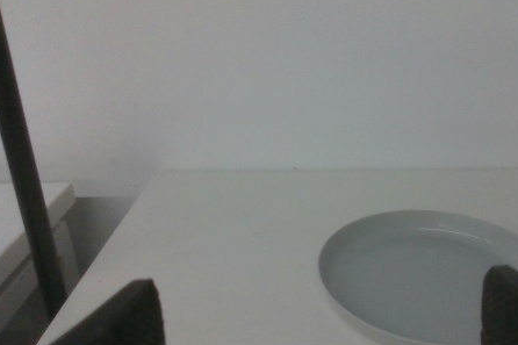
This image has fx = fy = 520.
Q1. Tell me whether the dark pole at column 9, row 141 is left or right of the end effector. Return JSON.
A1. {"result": "left"}

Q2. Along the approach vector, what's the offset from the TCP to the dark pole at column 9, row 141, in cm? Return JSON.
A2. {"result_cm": 28}

